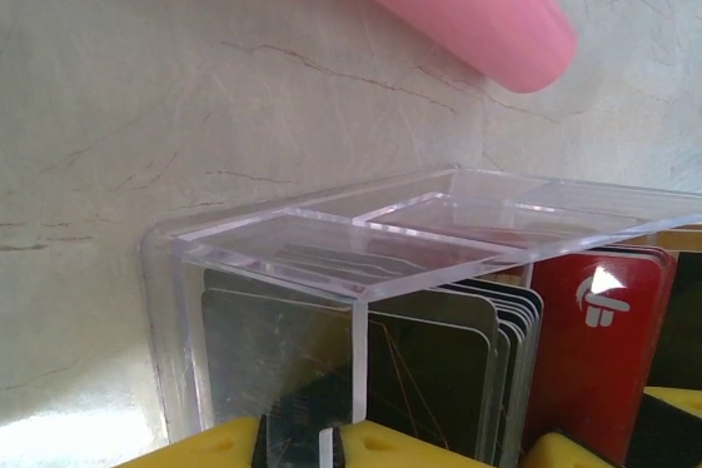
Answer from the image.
I need the approach-axis distance from the fingertips to the red credit card seen at (603,297). (Unit: inches) Answer: Around 0.4 in to go.
In which lateral direction, left or right, does the red credit card seen at (603,297) sit relative to the gripper? Answer: It's right for the red credit card seen at (603,297).
How much higher or lower than the tool line is the red credit card seen at (603,297), as seen by the wrist camera (inches)? Answer: 1.0 in up relative to the gripper axis.
